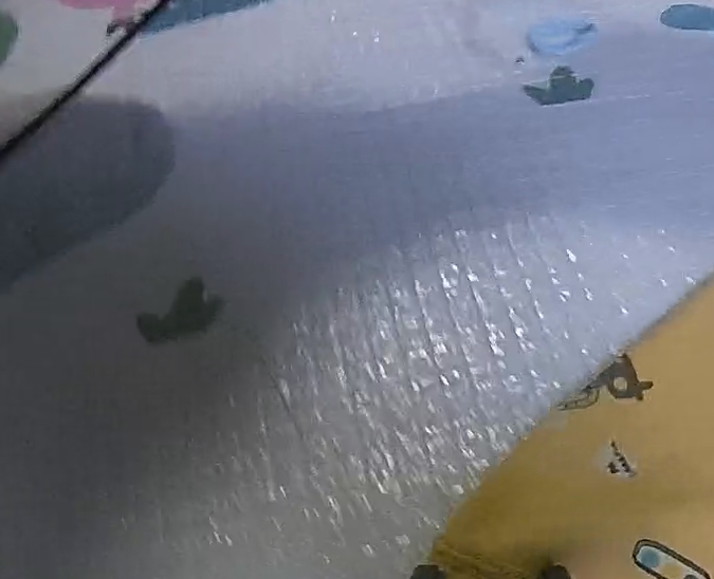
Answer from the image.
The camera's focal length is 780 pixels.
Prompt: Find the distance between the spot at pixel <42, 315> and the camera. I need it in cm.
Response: Estimated at 23.9 cm.

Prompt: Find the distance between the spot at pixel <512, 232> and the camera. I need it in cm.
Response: Estimated at 22.9 cm.

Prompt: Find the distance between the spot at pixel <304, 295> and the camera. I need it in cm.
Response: Estimated at 22.6 cm.

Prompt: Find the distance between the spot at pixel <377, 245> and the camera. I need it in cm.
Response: Estimated at 23.4 cm.

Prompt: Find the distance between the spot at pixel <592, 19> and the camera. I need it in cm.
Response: Estimated at 29.9 cm.

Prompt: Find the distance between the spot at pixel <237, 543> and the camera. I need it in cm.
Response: Estimated at 18.0 cm.

